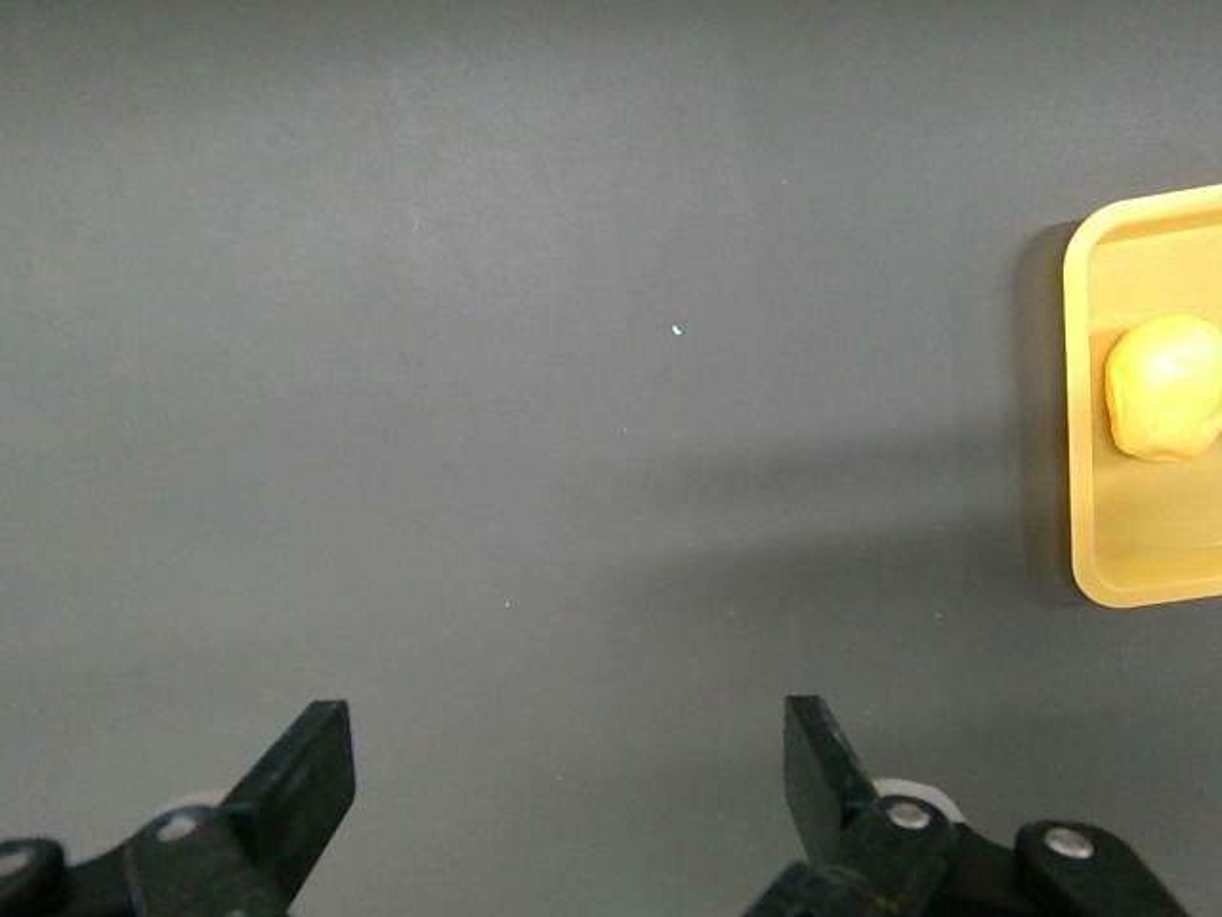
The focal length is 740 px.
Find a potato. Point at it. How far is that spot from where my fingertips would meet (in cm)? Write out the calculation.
Where the fingertips would meet: at (570, 746), depth: about 16.4 cm
Potato: at (1165, 388), depth: about 44.5 cm
Forward = object depth - fingertip depth = 44.5 - 16.4 = 28.1 cm
Right of the fingertips: about 34.3 cm
Down from the fingertips: about -11.0 cm
Straight-line distance = sqrt(forward^2 + right^2 + down^2) = sqrt(28.1^2 + 34.3^2 + (-11.0)^2) = 45.7 cm
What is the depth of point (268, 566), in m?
0.524
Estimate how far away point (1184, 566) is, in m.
0.503
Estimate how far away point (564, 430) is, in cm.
50.0
